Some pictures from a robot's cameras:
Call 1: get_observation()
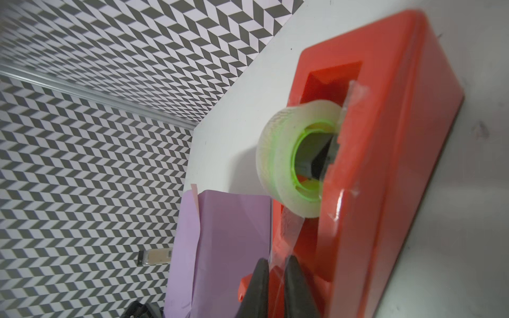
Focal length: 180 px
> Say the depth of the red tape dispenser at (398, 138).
Estimated at 2.7 in.
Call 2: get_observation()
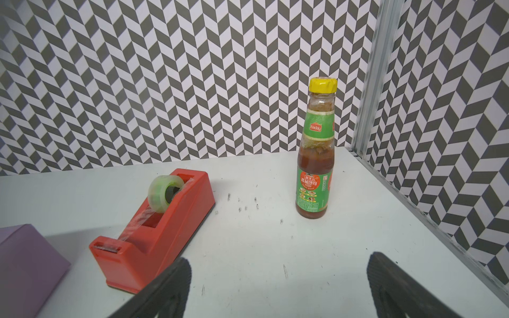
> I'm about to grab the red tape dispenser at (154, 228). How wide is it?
Approximately 3.1 in.
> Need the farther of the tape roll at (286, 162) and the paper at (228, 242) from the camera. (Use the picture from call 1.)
I'd go with the paper.
